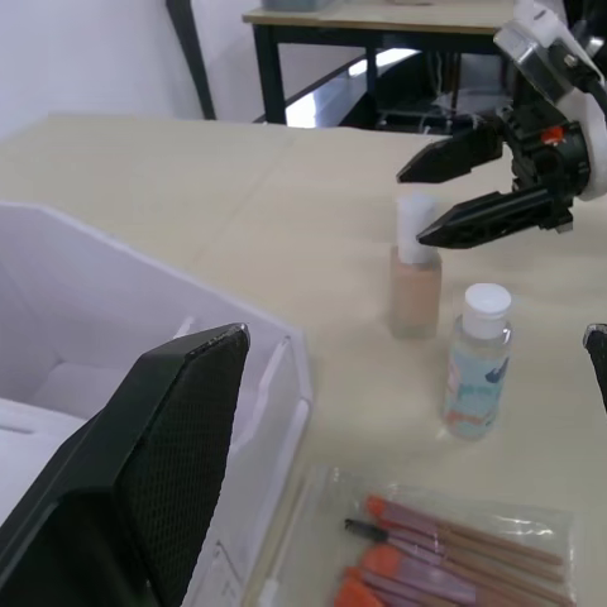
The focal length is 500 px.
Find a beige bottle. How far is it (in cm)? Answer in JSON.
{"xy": [415, 262], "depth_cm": 33.4}
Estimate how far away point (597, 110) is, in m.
0.278
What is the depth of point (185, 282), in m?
0.262
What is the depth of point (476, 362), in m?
0.263
